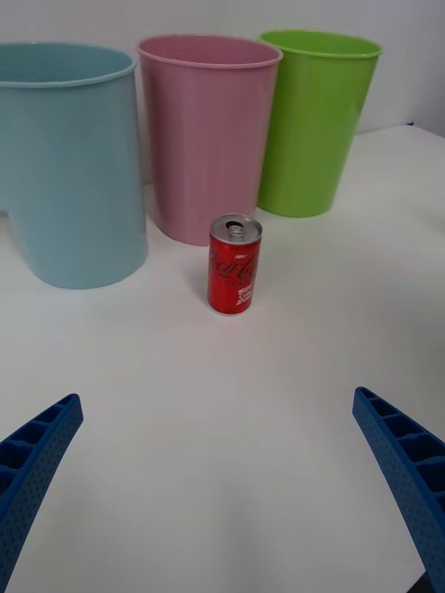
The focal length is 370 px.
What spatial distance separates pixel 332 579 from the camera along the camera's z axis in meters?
0.235

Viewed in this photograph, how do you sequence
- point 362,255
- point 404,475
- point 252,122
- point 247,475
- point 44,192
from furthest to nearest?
point 362,255
point 252,122
point 44,192
point 247,475
point 404,475

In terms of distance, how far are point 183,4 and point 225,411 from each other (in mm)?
522

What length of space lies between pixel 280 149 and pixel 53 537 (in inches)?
19.33

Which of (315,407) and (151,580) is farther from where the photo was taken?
(315,407)

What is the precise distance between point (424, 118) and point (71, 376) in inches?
39.60

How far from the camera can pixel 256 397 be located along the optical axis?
1.086ft

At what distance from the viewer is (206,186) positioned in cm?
44.3

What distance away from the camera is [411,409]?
0.327 m

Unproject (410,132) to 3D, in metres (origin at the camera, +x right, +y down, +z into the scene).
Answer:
(0.449, -0.396, 0.857)

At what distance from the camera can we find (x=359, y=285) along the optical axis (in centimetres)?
45.4

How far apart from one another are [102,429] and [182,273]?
0.719ft

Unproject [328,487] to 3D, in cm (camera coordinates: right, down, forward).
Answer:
(8.2, 14.5, 27.6)

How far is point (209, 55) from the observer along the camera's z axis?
1.536 feet

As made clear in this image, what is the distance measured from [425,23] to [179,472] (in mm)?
912

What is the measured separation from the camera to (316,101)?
45.0 centimetres

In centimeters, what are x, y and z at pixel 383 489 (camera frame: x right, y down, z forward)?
(12.4, 14.7, 27.7)

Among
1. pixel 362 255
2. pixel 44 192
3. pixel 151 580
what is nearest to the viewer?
pixel 151 580

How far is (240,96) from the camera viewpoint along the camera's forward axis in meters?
0.374

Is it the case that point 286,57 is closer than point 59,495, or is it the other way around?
point 59,495

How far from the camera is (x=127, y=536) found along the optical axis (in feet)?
0.815

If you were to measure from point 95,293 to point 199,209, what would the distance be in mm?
166

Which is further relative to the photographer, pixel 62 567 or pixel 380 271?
pixel 380 271
